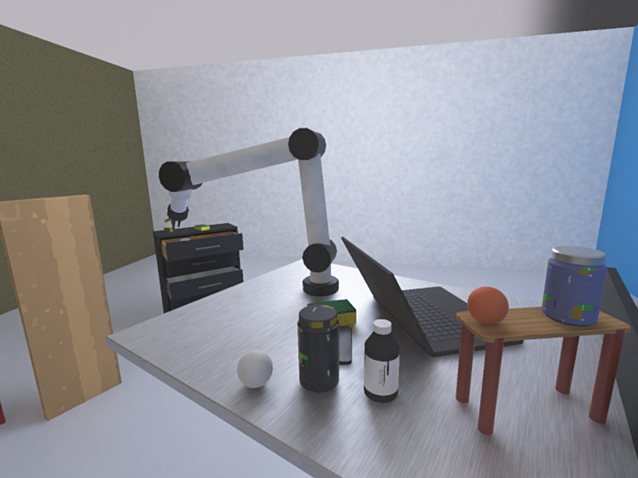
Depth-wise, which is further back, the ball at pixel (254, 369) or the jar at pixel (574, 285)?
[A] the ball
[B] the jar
[A]
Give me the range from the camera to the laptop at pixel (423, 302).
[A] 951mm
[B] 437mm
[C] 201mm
[A]
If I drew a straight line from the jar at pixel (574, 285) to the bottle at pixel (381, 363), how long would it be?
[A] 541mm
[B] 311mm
[B]
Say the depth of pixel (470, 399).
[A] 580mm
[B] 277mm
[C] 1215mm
[A]
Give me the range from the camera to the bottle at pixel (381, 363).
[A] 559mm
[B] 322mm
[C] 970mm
[A]
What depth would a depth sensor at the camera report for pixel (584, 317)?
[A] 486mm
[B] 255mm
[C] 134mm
[A]
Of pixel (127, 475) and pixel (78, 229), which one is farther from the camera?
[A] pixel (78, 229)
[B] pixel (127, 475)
[A]
